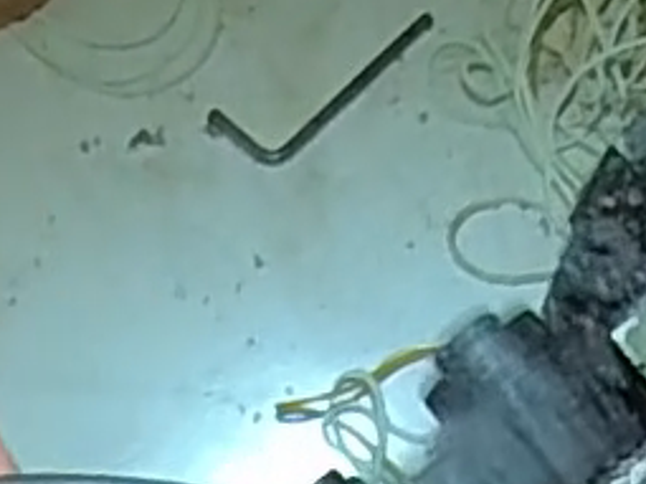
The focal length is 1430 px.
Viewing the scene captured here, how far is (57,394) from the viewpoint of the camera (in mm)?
386

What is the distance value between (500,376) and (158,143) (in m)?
0.215

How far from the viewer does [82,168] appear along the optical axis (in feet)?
1.317

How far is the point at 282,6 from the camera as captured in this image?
0.414 m

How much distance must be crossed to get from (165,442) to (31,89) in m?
0.108

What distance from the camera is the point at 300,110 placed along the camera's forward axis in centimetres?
40.6

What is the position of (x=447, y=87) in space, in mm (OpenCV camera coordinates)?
(35, -44, 406)

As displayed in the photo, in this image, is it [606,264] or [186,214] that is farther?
[186,214]

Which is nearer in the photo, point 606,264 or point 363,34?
point 606,264

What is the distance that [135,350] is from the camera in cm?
39.0

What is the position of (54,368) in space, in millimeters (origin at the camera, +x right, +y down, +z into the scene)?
(-73, 35, 388)

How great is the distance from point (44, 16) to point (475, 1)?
0.407 feet

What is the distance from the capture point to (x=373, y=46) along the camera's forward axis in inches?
16.21

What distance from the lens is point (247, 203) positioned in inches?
15.71

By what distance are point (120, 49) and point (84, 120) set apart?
0.023m

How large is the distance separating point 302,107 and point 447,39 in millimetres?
46

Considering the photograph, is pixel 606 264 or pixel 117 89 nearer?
pixel 606 264

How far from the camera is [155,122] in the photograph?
1.326 ft

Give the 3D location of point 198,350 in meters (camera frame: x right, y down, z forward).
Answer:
(-0.034, 0.030, 0.389)

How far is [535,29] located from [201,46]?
0.095 m

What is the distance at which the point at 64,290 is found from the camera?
1.291 ft
